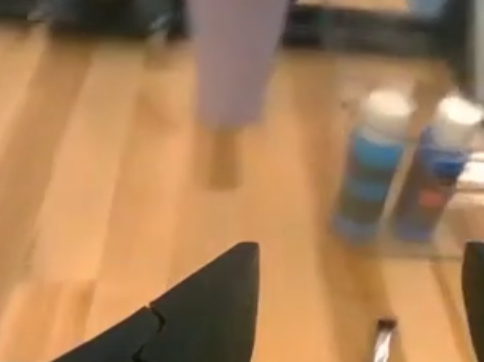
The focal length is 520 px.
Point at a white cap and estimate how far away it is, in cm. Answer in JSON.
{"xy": [459, 115], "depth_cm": 30.3}
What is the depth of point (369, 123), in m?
0.299
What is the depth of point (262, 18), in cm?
37.4
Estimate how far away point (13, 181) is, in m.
0.349
